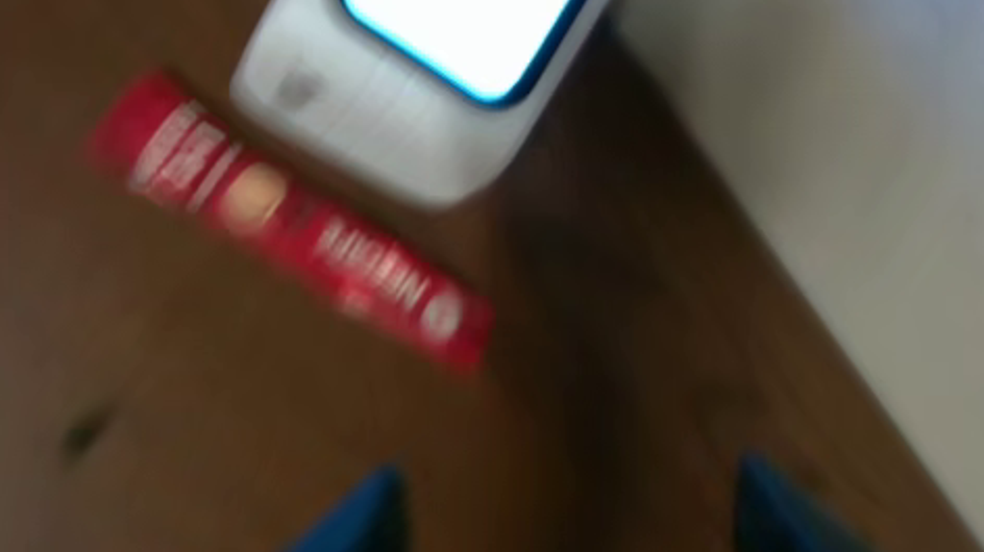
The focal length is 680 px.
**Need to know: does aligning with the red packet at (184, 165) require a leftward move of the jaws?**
yes

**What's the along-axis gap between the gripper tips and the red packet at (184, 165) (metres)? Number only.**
0.156

